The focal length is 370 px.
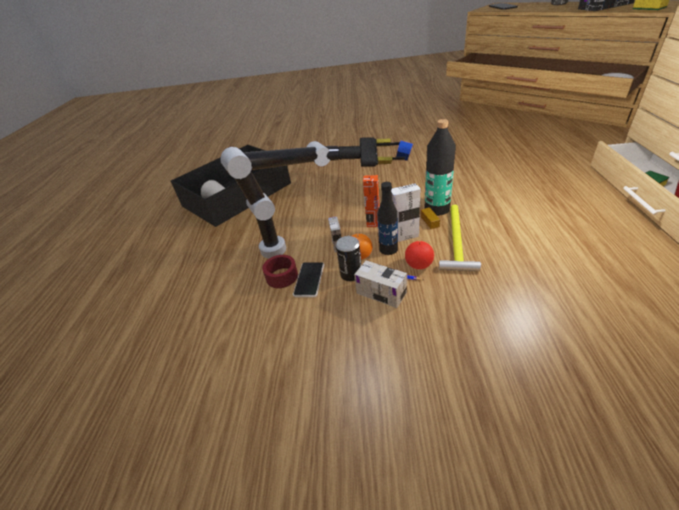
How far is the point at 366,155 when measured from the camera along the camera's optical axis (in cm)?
125.4

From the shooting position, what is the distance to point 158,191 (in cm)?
165.2

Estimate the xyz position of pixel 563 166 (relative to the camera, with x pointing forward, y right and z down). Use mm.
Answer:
(1428, 865, -343)

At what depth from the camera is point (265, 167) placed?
1.073m

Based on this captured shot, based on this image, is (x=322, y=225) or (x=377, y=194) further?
(x=322, y=225)

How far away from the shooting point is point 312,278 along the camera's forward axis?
1088 millimetres

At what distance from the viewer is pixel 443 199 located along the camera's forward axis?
1.230m

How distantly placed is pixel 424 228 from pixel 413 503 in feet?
2.624

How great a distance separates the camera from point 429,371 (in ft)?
2.703

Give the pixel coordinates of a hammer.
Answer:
(457, 248)

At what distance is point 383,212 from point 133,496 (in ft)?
2.782

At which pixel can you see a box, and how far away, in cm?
[371,200], 119.4 cm

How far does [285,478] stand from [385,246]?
2.181 ft

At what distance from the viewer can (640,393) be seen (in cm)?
73.5

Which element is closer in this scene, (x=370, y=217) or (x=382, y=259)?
(x=382, y=259)

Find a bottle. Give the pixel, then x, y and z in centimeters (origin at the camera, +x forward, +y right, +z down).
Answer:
(440, 170), at (116.3, 31.7, -26.6)

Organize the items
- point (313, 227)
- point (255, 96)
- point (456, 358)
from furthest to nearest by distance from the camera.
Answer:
point (255, 96), point (313, 227), point (456, 358)

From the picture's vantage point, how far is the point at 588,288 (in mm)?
952

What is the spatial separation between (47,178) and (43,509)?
1.771 m

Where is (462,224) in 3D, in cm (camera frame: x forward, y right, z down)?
(121.7, 40.4, -9.9)
